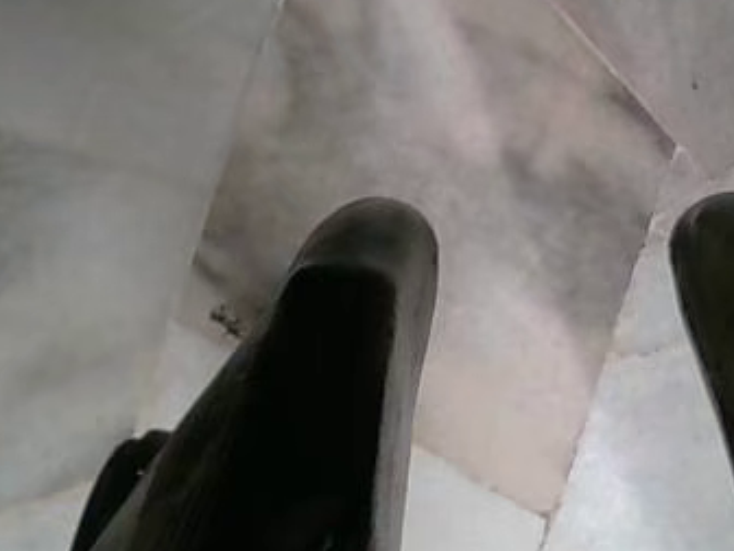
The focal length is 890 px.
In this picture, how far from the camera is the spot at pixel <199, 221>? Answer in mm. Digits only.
656
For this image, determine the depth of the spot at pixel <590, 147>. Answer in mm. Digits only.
644
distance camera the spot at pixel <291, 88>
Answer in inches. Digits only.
25.4
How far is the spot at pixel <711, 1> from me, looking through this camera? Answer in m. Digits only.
0.627
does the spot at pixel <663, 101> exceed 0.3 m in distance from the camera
yes
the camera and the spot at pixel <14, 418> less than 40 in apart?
yes
